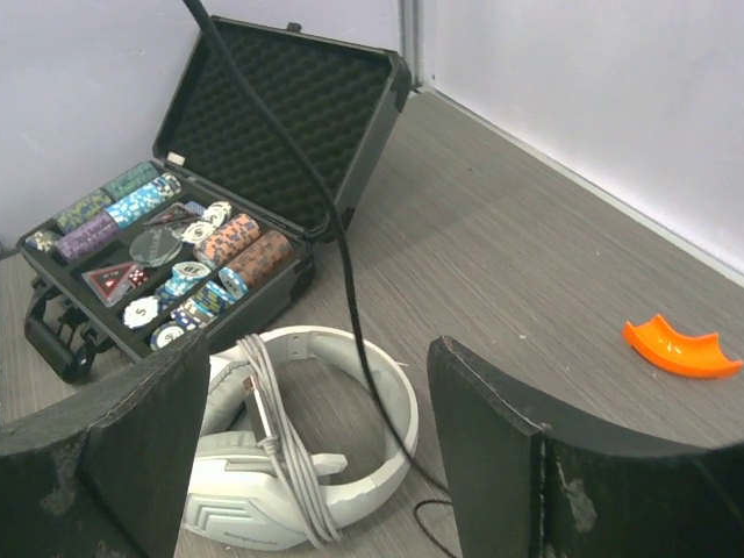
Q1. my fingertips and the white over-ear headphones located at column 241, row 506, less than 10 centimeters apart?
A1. no

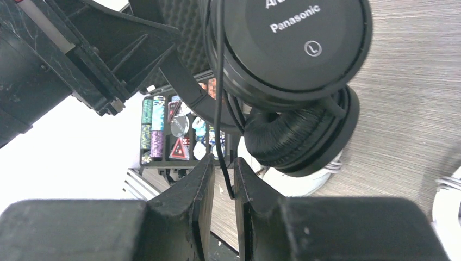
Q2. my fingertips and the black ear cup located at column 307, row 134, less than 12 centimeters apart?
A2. yes

